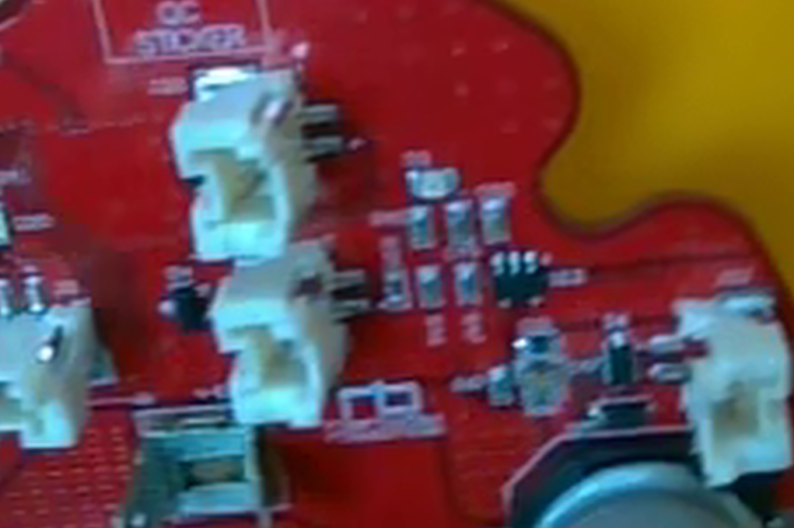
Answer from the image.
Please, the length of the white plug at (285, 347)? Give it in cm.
about 1.0 cm
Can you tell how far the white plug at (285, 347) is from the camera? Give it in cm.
about 8.7 cm
